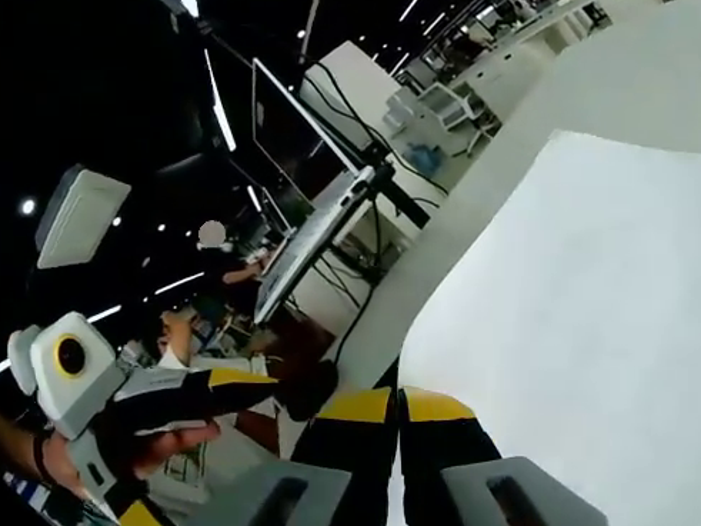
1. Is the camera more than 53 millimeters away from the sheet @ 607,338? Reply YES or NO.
YES
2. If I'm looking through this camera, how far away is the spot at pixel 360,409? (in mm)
approximately 93 millimeters
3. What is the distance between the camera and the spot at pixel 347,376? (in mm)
approximately 339 millimeters
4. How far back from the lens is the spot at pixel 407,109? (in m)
approximately 3.311 meters
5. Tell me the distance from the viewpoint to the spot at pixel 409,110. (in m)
approximately 3.325 meters
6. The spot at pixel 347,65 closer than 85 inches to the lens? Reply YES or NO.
NO
